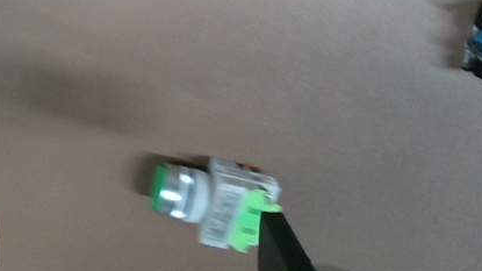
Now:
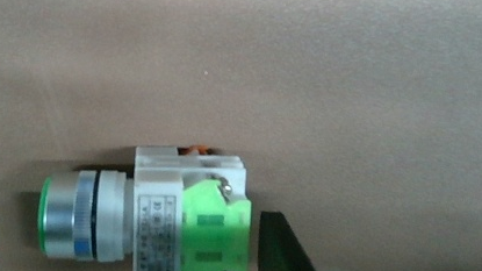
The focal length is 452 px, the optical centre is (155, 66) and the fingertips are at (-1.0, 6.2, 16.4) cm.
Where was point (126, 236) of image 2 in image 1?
[204, 210]
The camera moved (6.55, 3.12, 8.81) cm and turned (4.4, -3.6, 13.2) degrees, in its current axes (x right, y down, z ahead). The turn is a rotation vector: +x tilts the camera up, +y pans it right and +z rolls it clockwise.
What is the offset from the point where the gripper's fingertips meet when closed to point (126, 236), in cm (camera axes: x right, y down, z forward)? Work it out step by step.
Same point in image 1: (204, 210)
Lens distortion: small
Without the rotation = (204, 210) rotated by (-4.4, 3.6, -13.2) degrees = (272, 232)
Disparity in x = 272 - 126 = 146 px
Pixels from centre = 272 - 155 = 117 px
Depth = (focal length × move right - pixels from centre × move ahead) / disparity = (452 × 6.55 - 117 × 8.81) / 146 = (2960.6 - 1030.77) / 146 = 1929.83 / 146 = 13.2 cm
Right of the camera = (x - centre x) × depth / focal length = (126 - 155) × 13.2 / 452 = -0.8 cm
Down from the camera = (y - centre y) × depth / focal length = (236 - 66) × 13.2 / 452 = 5.0 cm
From the fingertips = (right, down, depth) - fingertips = (-0.8, 5.0, 13.2) - (-1.0, 6.2, 16.4) = (0.2, -1.2, -3.2) cm
Between the fingers? maybe
